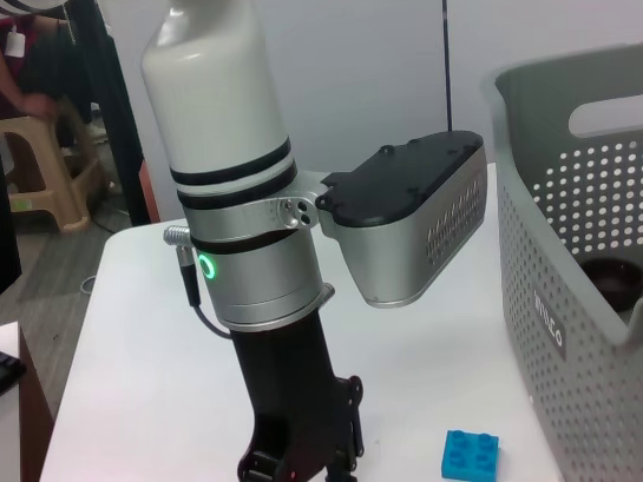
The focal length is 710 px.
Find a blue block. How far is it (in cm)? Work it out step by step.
Position in the image: (472, 453)
Opposite edges: (442, 453), (498, 460)
Span in pixels = sqrt((498 - 442)^2 + (460 - 453)^2) = 56 px
Physical span: about 3.3 cm
Depth = focal length * physical span / span in pixels = 710 * 3.3 / 56 = 41.8 cm
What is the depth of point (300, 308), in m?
0.361
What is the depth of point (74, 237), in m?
2.625
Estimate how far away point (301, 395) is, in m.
0.377
